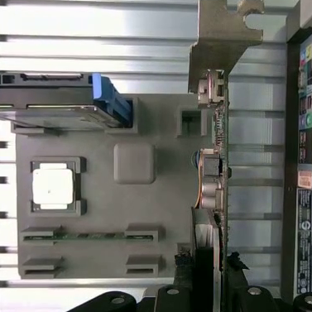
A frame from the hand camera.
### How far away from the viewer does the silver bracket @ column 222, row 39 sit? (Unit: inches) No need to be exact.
About 5 inches.

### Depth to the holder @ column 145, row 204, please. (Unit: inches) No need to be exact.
About 15 inches.

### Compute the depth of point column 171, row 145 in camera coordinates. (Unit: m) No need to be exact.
About 0.37 meters.

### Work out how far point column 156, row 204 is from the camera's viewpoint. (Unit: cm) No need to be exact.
About 37 centimeters.

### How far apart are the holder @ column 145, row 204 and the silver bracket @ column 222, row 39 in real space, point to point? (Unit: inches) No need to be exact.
About 11 inches.

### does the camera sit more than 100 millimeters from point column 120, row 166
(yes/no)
Yes.

